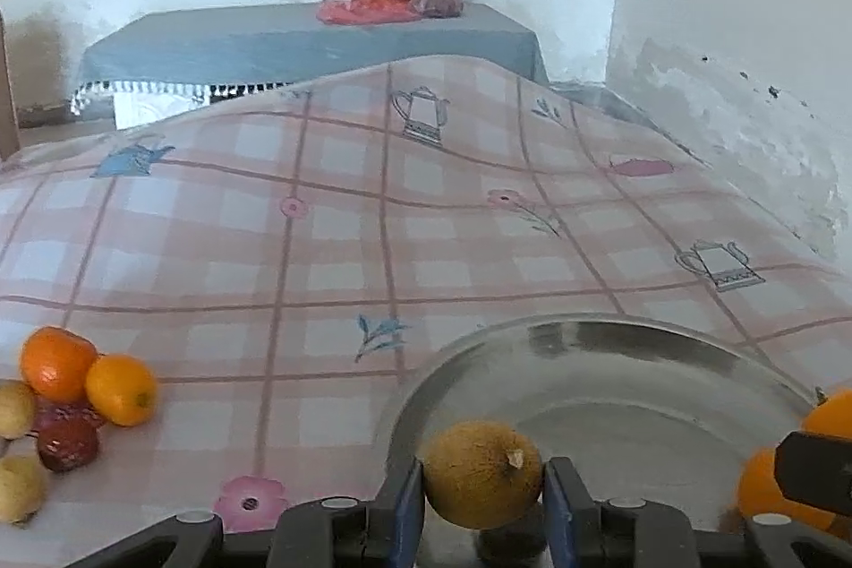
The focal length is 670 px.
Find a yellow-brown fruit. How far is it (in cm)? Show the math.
Location: (481, 467)
Edge pixels: (481, 421), (481, 529)
Size in the image = 529 - 421 = 108 px
Physical size ≈ 2.3 cm
Distance from the camera = focal length * physical size / size in the image = 670 * 2.3 / 108 = 14.3 cm
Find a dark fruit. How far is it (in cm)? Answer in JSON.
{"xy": [69, 447], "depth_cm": 23.5}
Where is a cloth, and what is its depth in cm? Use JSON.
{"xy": [203, 55], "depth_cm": 153.4}
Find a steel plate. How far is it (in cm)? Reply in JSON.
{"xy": [656, 410], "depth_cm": 30.7}
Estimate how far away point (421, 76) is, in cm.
54.8
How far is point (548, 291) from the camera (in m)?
0.395
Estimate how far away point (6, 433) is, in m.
0.237
